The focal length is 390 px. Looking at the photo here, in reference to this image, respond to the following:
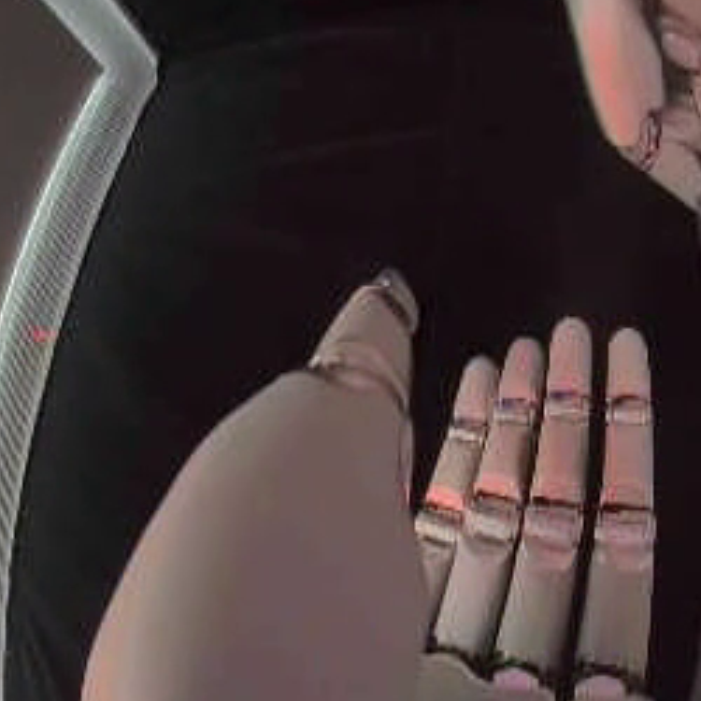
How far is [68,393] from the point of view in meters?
0.958

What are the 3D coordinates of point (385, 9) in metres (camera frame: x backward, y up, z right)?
(-1.031, 0.851, 0.104)

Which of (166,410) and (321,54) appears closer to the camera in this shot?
(166,410)

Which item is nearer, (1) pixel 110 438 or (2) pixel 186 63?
(1) pixel 110 438

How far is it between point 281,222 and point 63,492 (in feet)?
2.713

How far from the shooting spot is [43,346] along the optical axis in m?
1.052

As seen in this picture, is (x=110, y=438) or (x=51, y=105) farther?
(x=51, y=105)

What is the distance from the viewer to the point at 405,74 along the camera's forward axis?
88.7 centimetres

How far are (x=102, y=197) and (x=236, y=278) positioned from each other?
0.877 meters

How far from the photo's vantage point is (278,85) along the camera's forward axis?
1.054m

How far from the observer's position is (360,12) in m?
1.067

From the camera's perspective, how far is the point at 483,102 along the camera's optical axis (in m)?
0.777

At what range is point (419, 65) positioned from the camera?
88.3 cm

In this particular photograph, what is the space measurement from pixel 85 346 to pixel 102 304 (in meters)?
0.113

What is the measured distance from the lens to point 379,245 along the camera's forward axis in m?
0.730

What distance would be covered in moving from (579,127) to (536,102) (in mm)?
106

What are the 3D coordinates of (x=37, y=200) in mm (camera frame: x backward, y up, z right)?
(-1097, 484, -1128)

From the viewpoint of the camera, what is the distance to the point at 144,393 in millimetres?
827

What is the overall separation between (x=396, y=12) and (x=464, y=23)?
220 millimetres

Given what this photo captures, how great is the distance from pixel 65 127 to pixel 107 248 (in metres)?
0.545

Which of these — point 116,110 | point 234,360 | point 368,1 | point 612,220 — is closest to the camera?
point 612,220

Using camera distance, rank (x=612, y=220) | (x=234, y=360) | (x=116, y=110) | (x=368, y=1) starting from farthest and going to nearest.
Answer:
(x=116, y=110) → (x=368, y=1) → (x=234, y=360) → (x=612, y=220)

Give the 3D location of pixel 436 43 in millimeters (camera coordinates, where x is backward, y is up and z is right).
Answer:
(-898, 659, 220)
